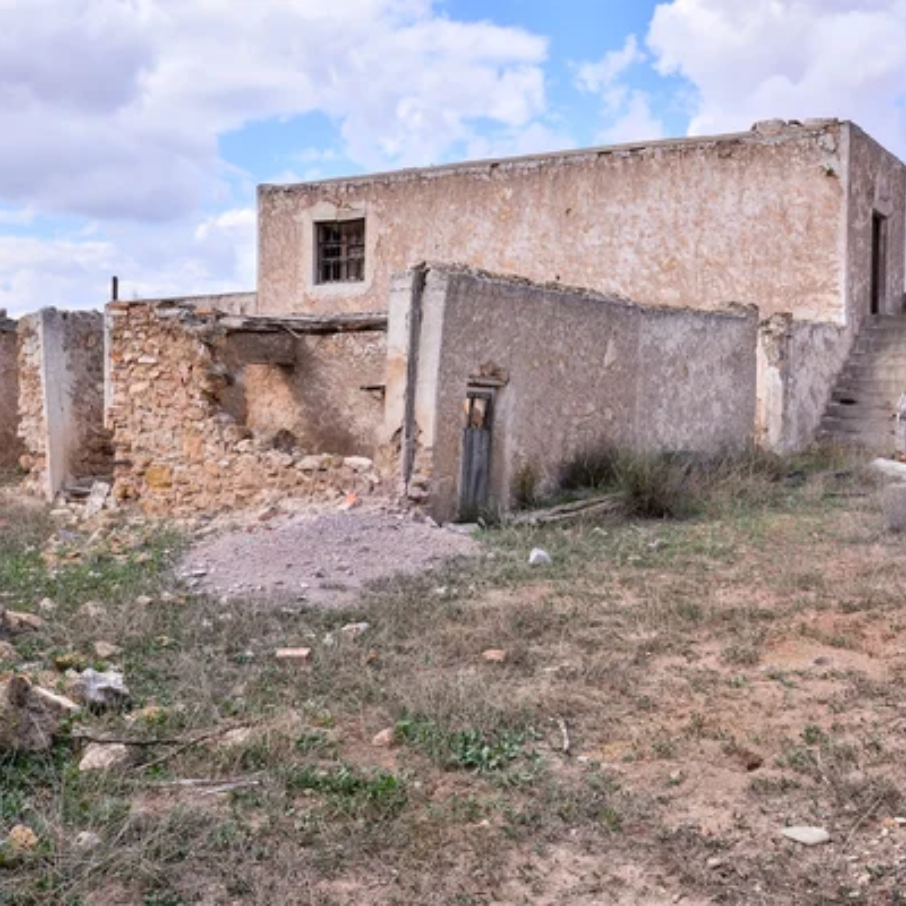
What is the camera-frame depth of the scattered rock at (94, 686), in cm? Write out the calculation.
Edges: (66, 689), (129, 689)
Physical size parallel to the image plane ≈ 28.3 cm
Apparent size = 129 − 66 = 63 px
Focal length ≈ 1100 px
Depth = focal length × physical size ÷ apparent size = 1100 × 28.3 ÷ 63 = 494.1 cm
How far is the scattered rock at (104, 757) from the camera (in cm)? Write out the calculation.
Edges: (80, 756), (130, 756)
Physical size parallel to the image plane ≈ 18.6 cm
Apparent size = 130 − 80 = 50 px
Depth = focal length × physical size ÷ apparent size = 1100 × 18.6 ÷ 50 = 409.2 cm
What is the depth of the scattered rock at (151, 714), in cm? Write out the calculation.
Edges: (125, 715), (170, 714)
Physical size parallel to the image plane ≈ 19.3 cm
Apparent size = √((170 − 125)² + (715 − 714)²) = 45 px
Depth = focal length × physical size ÷ apparent size = 1100 × 19.3 ÷ 45 = 471.8 cm
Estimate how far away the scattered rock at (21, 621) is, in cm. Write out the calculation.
Edges: (3, 619), (45, 624)
Physical size parallel to the image plane ≈ 23.6 cm
Apparent size = √((45 − 3)² + (624 − 619)²) = 42 px
Depth = focal length × physical size ÷ apparent size = 1100 × 23.6 ÷ 42 = 618.1 cm
